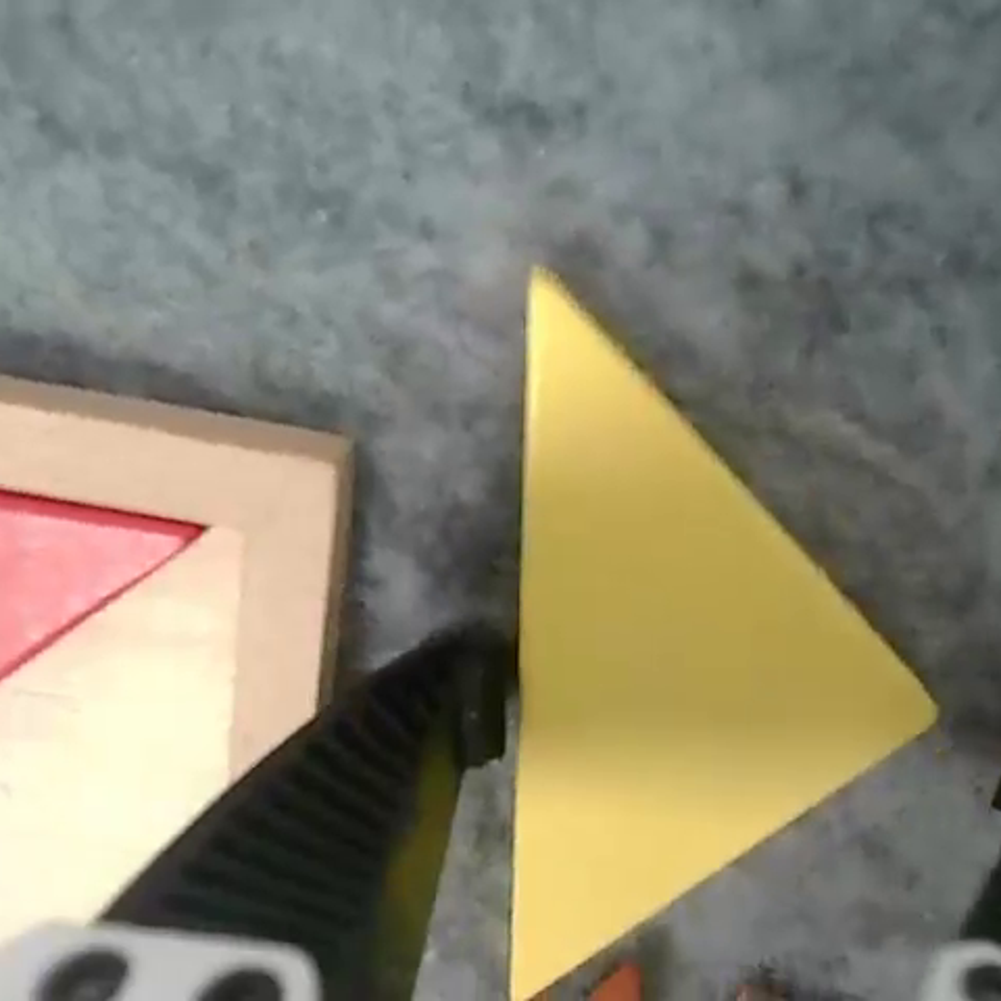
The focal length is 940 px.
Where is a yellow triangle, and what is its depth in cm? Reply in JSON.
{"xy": [707, 689], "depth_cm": 10.8}
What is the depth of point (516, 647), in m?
0.113
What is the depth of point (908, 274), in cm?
9.8
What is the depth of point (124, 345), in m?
0.103
